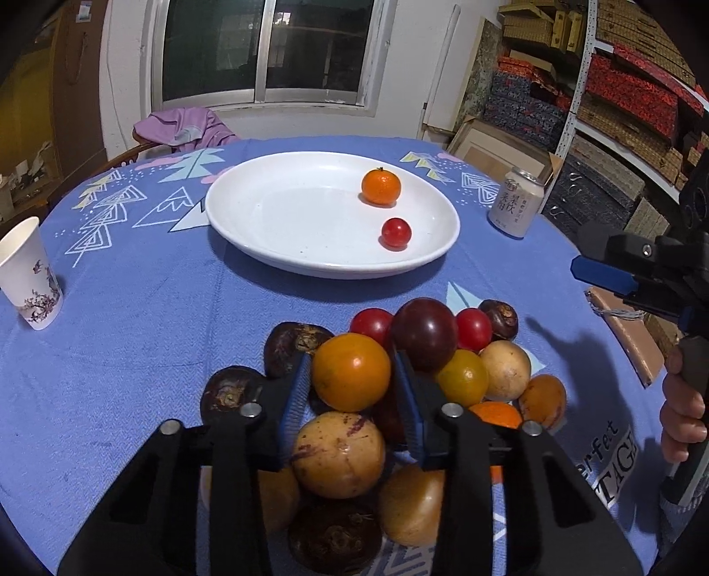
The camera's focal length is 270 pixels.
[request] Estimate the real-world distance between the white plate near (294, 211) and the small red tomato near (395, 231). In centimetres, please. Tell me briefly.
[reply] 11.0 cm
[request] What would you say the width of the small red tomato near (395, 231) is? In centimetres, please. Tell me briefly.
[reply] Something like 2.7 cm.
[request] How far away does the white plate sit from the point where this was shot? In centimetres, please. Tell me briefly.
[reply] Roughly 27.3 cm from the viewpoint.
[request] Determine whether the dark wrinkled fruit near (289, 339) or the small red tomato near (395, 231) is closer to the camera. Tell me briefly.
[reply] the dark wrinkled fruit
